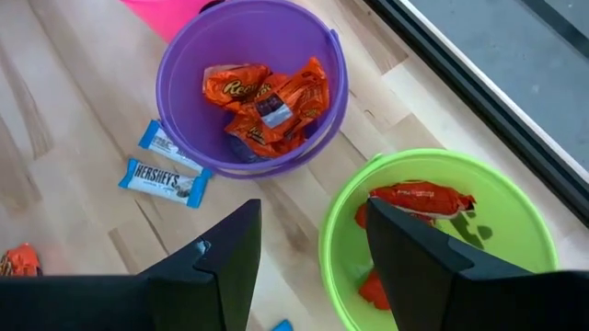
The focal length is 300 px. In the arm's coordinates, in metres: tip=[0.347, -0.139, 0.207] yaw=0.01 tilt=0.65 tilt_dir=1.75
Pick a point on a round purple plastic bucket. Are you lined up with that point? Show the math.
Round purple plastic bucket: at (184, 55)
Going straight down, the gripper lands at: (325, 231)
Gap right in the image ≈ -0.116 m
Gap up in the image ≈ 0.146 m
Image right, in the arm's axes = (cos(yaw), sin(yaw)) = (cos(0.01), sin(0.01)) = (1.000, 0.010)
Image up, in the arm's axes = (-sin(yaw), cos(yaw)) = (-0.010, 1.000)
Move = gap right · image right + gap up · image up = -0.116 · (1.000, 0.010) + 0.146 · (-0.010, 1.000) = (-0.117, 0.145) m
Target = tip + move = (0.347, -0.139) + (-0.117, 0.145) = (0.230, 0.006) m
Distance to move = √((-0.117)² + 0.145²) = 0.186 m
Lined up (within 0.02 m)? 0.186 ≥ 0.02, so no
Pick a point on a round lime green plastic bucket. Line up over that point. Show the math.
Round lime green plastic bucket: at (515, 211)
Going straight down, the gripper lands at: (325, 231)
Gap right in the image ≈ 0.129 m
Gap up in the image ≈ 0.013 m
Image right, in the arm's axes = (cos(yaw), sin(yaw)) = (cos(0.01), sin(0.01)) = (1.000, 0.010)
Image up, in the arm's axes = (-sin(yaw), cos(yaw)) = (-0.010, 1.000)
Move = gap right · image right + gap up · image up = 0.129 · (1.000, 0.010) + 0.013 · (-0.010, 1.000) = (0.129, 0.014) m
Target = tip + move = (0.347, -0.139) + (0.129, 0.014) = (0.476, -0.125) m
Distance to move = √(0.129² + 0.014²) = 0.130 m
Already lined up (within 0.02 m)? 0.130 ≥ 0.02, so no
